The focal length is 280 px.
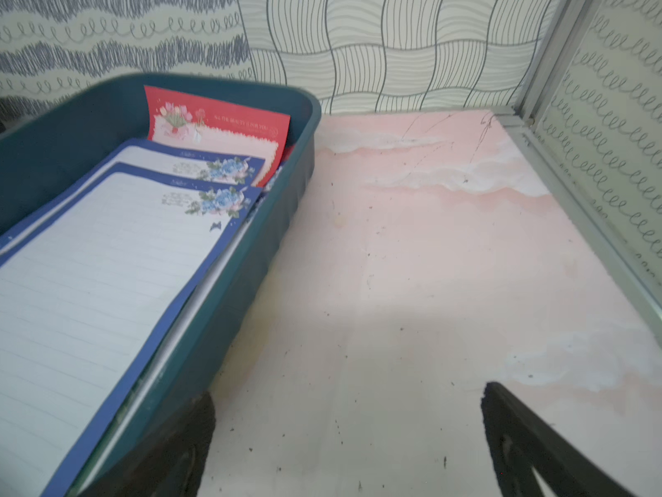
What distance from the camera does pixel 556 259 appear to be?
0.743 feet

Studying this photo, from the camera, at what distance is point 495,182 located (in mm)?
286

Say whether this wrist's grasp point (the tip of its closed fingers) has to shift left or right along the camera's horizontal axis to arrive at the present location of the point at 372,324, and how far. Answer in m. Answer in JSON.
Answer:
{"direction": "right", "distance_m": 0.025}

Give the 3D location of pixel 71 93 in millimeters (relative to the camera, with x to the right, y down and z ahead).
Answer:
(-350, -195, 389)

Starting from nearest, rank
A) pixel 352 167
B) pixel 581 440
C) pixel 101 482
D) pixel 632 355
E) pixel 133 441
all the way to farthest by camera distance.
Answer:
1. pixel 101 482
2. pixel 133 441
3. pixel 581 440
4. pixel 632 355
5. pixel 352 167

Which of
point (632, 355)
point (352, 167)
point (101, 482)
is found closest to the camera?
point (101, 482)

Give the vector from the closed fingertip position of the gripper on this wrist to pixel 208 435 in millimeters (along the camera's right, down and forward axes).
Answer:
(-46, 9, 0)

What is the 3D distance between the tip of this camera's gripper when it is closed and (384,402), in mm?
84

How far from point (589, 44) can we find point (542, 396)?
1.284 ft

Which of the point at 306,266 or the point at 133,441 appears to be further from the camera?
the point at 306,266

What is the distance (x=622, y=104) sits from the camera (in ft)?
0.93

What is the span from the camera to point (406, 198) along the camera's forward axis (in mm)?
279

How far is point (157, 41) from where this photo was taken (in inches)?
13.58

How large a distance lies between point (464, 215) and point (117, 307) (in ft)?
0.97

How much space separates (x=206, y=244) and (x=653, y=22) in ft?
1.51

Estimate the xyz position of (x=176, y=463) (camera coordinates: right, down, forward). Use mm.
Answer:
(-43, 56, 81)

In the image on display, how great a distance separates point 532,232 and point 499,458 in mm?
221

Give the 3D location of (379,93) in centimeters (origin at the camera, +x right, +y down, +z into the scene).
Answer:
(7.0, -20.8, 39.3)

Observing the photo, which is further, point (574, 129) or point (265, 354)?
point (574, 129)

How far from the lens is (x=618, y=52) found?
0.28m

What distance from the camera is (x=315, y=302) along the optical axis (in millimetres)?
214

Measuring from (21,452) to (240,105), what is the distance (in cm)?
29.0

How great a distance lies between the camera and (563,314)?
0.20 m

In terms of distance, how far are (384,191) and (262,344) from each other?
7.09 inches

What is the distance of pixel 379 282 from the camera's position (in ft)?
0.73

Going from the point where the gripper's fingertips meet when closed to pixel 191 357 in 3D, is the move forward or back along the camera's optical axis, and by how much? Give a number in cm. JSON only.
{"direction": "forward", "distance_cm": 3.8}

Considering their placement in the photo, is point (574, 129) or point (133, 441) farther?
point (574, 129)
